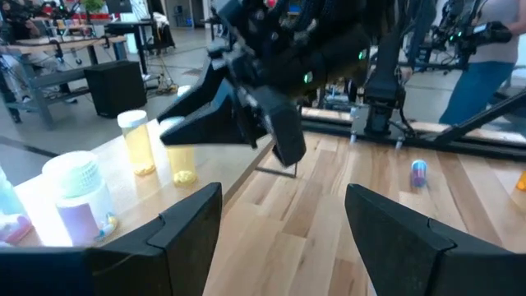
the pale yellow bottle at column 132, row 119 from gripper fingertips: 21 centimetres
